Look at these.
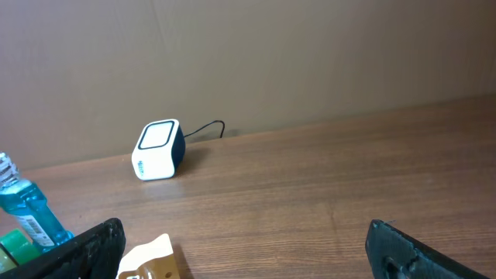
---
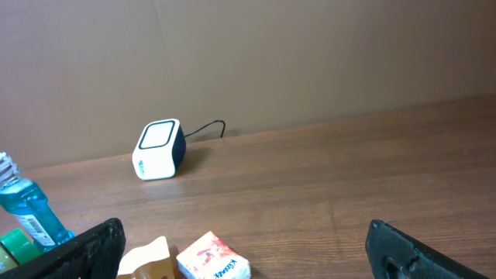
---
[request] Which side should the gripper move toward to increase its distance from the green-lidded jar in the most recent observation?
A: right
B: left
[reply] A
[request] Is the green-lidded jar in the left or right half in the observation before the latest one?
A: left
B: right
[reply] A
